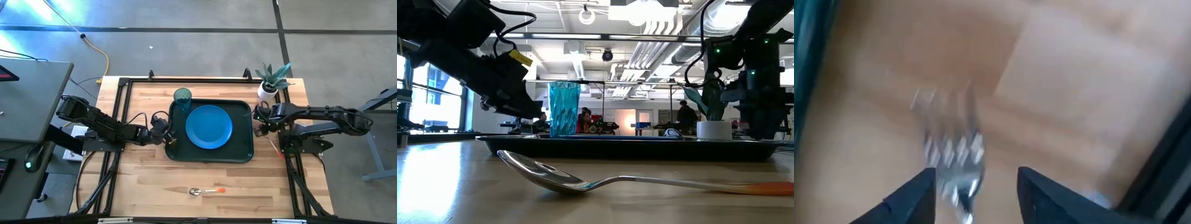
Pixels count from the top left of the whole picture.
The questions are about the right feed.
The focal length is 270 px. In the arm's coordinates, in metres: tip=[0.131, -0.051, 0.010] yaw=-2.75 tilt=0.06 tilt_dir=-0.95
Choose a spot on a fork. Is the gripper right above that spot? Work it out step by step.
Fork: pixel (954, 151)
Where the gripper would land: (977, 159)
Gap right in the image ≈ -0.010 m
Gap up in the image ≈ 0.004 m
Image right, in the arm's axes = (cos(yaw), sin(yaw)) = (cos(-2.75), sin(-2.75)) = (-0.924, -0.382)
Image up, in the arm's axes = (-sin(yaw), cos(yaw)) = (0.382, -0.924)
Move = gap right * image right + gap up * image up = -0.010 * (-0.924, -0.382) + 0.004 * (0.382, -0.924) = (0.011, 0.000) m
Goal = tip + move = (0.131, -0.051) + (0.011, 0.000) = (0.142, -0.051) m
Distance to move = sqrt(0.011^2 + 0.000^2) = 0.011 m
Lined up (within 0.02 m)? 0.011 < 0.02, so yes
